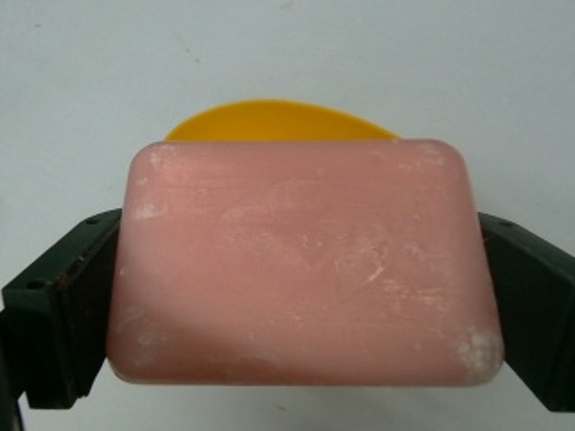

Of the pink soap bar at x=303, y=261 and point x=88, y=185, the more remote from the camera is point x=88, y=185.
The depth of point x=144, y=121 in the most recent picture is 24.8 centimetres.
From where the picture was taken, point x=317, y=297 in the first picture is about 7.1 centimetres away.
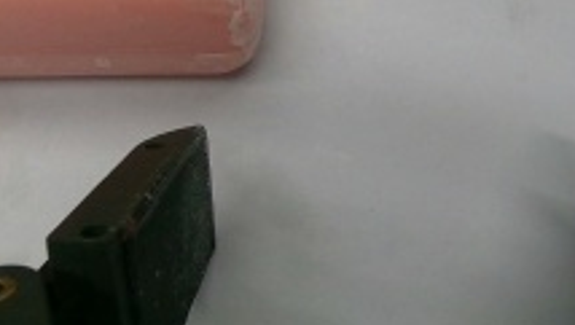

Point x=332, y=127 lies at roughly 11.6 centimetres from the camera.
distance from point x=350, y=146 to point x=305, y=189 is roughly 1.3 centimetres
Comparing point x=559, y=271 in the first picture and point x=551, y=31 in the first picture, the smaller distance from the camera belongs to point x=559, y=271 in the first picture.
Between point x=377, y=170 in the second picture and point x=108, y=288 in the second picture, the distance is 6.1 centimetres.
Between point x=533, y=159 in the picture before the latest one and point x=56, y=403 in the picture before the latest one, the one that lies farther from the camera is point x=533, y=159 in the picture before the latest one.
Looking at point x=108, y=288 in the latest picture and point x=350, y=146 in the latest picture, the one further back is point x=350, y=146 in the latest picture.
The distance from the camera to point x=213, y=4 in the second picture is 10.1 centimetres.
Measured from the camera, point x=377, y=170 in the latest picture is 11.1 centimetres away.
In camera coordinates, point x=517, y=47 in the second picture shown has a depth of 12.2 centimetres.
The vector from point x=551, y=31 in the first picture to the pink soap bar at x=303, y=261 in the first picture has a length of 23.0 centimetres.
